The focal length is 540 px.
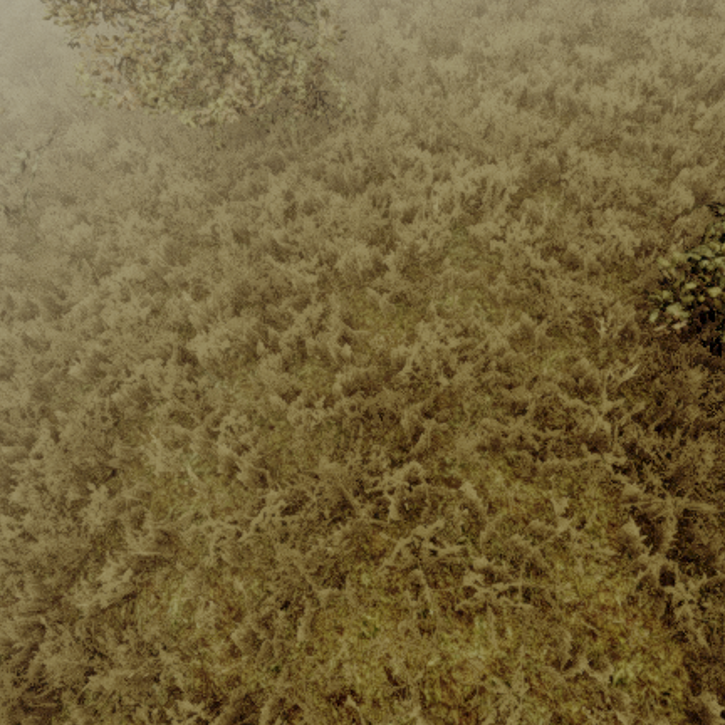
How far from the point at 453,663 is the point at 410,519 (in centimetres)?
106

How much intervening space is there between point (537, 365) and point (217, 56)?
485 cm

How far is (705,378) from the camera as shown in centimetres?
443

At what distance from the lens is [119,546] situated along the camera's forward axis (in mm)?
5131

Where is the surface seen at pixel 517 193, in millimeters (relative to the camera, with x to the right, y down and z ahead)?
(1847, -2035, 6233)

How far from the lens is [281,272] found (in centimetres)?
557

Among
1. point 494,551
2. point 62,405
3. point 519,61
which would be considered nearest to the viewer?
point 494,551

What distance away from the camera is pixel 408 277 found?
5.95m

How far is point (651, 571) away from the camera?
13.4ft

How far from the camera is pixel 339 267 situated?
574 cm

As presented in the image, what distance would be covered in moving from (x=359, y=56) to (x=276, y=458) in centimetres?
608

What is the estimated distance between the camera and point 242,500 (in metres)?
4.85

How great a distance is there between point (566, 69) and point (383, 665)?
707cm

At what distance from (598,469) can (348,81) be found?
645 cm

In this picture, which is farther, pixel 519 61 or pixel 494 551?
pixel 519 61

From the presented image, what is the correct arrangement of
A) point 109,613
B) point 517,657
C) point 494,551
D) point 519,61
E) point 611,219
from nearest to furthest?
point 517,657
point 494,551
point 109,613
point 611,219
point 519,61

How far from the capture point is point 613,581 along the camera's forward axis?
14.2 feet

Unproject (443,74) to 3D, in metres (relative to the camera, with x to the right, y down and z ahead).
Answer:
(1.11, -3.94, 6.91)

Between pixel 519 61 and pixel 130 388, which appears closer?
pixel 130 388

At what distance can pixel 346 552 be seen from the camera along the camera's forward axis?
452cm

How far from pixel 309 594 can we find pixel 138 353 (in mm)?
2987

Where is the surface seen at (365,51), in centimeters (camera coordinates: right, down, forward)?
(4, -442, 711)
